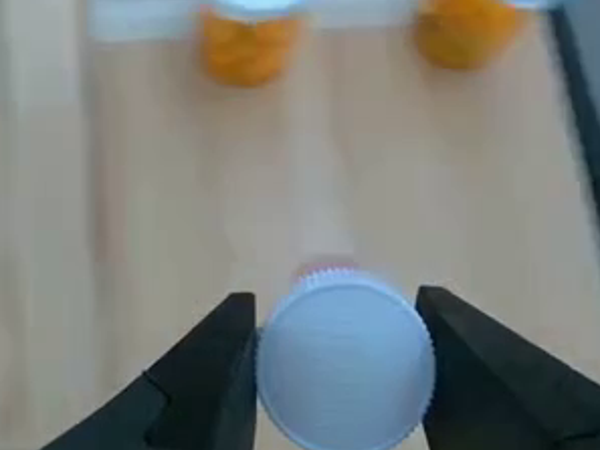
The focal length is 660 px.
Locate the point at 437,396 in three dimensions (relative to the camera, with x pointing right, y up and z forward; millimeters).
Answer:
(19, -24, 93)

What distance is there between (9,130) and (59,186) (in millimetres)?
49

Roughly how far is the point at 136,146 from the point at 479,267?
0.14m

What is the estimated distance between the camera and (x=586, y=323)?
0.864 ft

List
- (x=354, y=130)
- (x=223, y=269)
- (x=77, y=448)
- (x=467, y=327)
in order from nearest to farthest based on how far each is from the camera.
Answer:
(x=77, y=448) < (x=467, y=327) < (x=223, y=269) < (x=354, y=130)

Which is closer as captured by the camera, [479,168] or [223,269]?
[223,269]

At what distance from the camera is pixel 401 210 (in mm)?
263

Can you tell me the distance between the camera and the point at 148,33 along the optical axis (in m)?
0.26

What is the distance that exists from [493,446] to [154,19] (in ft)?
0.77

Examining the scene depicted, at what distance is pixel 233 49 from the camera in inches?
9.46

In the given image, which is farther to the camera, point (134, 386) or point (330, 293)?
point (330, 293)

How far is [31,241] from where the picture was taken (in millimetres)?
381

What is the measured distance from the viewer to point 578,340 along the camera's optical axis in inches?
10.29

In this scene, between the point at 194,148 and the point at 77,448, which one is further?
the point at 194,148

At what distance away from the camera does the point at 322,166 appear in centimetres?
26.3

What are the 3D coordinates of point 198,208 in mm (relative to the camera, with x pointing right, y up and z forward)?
(-39, 6, 251)

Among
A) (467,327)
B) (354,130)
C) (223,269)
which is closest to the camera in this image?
(467,327)

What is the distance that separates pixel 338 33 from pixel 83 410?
0.814ft

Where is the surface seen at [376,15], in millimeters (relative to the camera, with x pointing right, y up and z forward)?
(33, 91, 282)

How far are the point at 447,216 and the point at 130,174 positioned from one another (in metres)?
0.13

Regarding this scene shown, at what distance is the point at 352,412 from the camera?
0.09m

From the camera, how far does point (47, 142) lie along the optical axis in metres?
0.40

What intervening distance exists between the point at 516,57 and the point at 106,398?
0.28 m
